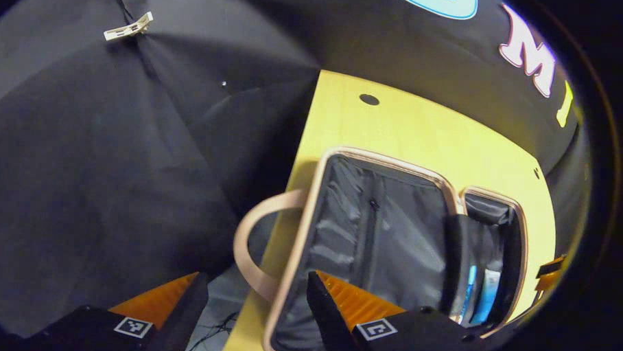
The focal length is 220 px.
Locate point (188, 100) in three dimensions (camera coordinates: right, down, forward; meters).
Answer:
(-0.264, -0.194, 0.406)

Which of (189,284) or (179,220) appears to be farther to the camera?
(179,220)

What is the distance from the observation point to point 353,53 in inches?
19.49

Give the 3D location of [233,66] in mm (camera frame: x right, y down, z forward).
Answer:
(-169, -299, 441)

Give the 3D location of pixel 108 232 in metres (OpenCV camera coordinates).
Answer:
(-0.399, 0.135, 0.286)

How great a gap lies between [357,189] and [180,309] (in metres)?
0.259

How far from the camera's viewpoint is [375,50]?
0.468m

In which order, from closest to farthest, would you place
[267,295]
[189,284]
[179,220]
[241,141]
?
[189,284] → [267,295] → [179,220] → [241,141]

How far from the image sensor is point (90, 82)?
0.176 meters

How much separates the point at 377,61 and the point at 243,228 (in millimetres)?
561

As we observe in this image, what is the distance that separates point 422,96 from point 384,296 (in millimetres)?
642

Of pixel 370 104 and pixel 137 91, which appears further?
pixel 370 104

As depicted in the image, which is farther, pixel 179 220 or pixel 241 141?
pixel 241 141

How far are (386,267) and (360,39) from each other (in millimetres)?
542

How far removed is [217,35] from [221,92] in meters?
0.169

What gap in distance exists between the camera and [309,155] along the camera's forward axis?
398mm

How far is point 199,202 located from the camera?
1.680 ft

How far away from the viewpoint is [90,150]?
22.7 centimetres

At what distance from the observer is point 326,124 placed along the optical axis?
0.464m

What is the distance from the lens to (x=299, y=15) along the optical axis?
0.385 meters

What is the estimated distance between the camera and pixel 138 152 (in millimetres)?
329

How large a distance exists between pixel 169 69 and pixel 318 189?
39.2cm

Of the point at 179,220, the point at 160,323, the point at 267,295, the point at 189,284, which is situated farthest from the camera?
the point at 179,220
